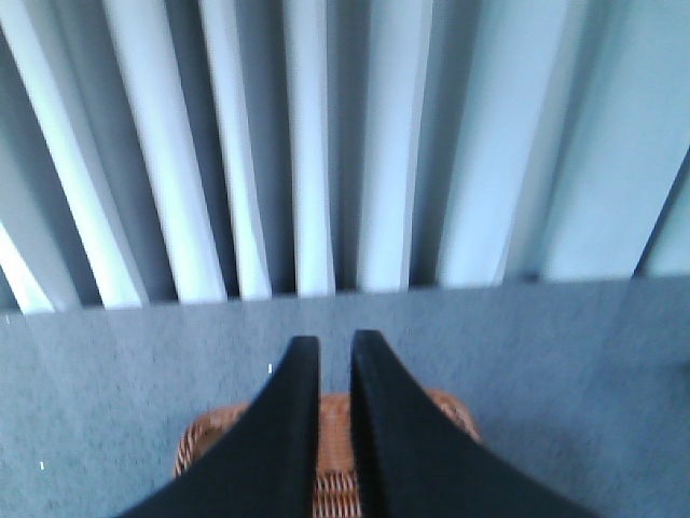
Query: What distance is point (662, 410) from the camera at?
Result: approximately 536 millimeters
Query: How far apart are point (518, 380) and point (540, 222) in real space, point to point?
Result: approximately 208 millimeters
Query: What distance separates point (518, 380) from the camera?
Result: approximately 567 millimeters
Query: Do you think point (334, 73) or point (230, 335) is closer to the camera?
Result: point (334, 73)
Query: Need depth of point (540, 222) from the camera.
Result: approximately 668 millimeters
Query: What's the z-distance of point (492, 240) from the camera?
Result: approximately 635 millimeters
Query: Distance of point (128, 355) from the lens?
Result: approximately 592 millimeters
